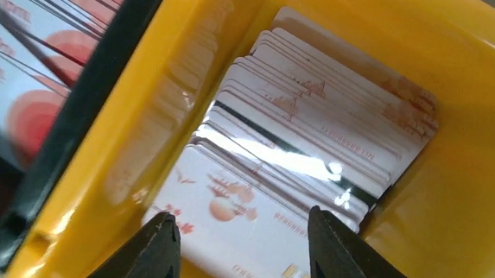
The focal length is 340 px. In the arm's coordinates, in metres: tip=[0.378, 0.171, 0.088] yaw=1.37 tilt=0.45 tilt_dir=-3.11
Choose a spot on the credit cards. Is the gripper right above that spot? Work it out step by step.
Credit cards: at (310, 155)
Going straight down, the gripper lands at: (257, 184)
Gap right in the picture: about 0.024 m
Gap up in the picture: about 0.012 m
Picture right, in the arm's axes = (cos(yaw), sin(yaw)) = (cos(1.37), sin(1.37)) = (0.199, 0.980)
Picture up, in the arm's axes = (-sin(yaw), cos(yaw)) = (-0.980, 0.199)
Move = gap right * picture right + gap up * picture up = 0.024 * (0.199, 0.980) + 0.012 * (-0.980, 0.199) = (-0.007, 0.026) m
New position = tip + move = (0.378, 0.171) + (-0.007, 0.026) = (0.371, 0.197) m
Distance to move = sqrt((-0.007)^2 + 0.026^2) = 0.027 m
Lined up (within 0.02 m)? 0.027 >= 0.02, so no
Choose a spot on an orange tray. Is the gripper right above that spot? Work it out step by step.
Orange tray: at (448, 77)
Going straight down, the gripper lands at: (257, 184)
Gap right in the picture: about 0.070 m
Gap up in the picture: about 0.045 m
Picture right, in the arm's axes = (cos(yaw), sin(yaw)) = (cos(1.37), sin(1.37)) = (0.199, 0.980)
Picture up, in the arm's axes = (-sin(yaw), cos(yaw)) = (-0.980, 0.199)
Move = gap right * picture right + gap up * picture up = 0.070 * (0.199, 0.980) + 0.045 * (-0.980, 0.199) = (-0.030, 0.078) m
New position = tip + move = (0.378, 0.171) + (-0.030, 0.078) = (0.348, 0.249) m
Distance to move = sqrt((-0.030)^2 + 0.078^2) = 0.084 m
Lined up (within 0.02 m)? 0.084 >= 0.02, so no
